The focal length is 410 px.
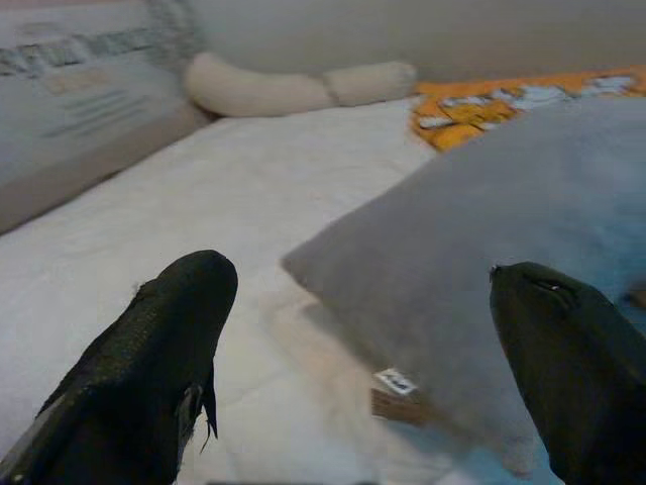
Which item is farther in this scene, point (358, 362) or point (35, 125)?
point (35, 125)

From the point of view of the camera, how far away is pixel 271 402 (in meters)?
0.37

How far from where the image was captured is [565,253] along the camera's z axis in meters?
0.28

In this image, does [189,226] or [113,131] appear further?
[113,131]

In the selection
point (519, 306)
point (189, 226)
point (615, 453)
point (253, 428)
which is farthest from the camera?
point (189, 226)

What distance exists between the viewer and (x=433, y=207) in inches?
12.76

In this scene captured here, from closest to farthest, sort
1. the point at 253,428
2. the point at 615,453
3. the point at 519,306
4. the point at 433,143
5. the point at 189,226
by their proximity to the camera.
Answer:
1. the point at 615,453
2. the point at 519,306
3. the point at 253,428
4. the point at 189,226
5. the point at 433,143

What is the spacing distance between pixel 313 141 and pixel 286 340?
667 mm

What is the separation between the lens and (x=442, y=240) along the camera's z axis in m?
0.29

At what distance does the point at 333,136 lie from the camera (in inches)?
39.99

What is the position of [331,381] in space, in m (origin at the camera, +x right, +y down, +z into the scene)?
(0.005, 0.126, 0.374)

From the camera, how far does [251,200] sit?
76.7cm

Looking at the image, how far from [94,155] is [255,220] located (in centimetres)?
56.2

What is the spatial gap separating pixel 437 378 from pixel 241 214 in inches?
20.70

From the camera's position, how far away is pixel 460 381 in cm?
25.4

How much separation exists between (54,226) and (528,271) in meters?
0.93

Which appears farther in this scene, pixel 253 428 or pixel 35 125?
pixel 35 125

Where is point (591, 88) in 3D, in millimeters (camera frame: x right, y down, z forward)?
(650, -377, 1001)

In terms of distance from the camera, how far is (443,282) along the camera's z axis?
0.28 meters

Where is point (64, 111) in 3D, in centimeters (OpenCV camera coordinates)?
(-60.2, -30.1, 94.3)

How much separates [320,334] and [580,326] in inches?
14.58

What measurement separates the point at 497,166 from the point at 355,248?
136 millimetres

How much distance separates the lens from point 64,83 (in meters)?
0.96
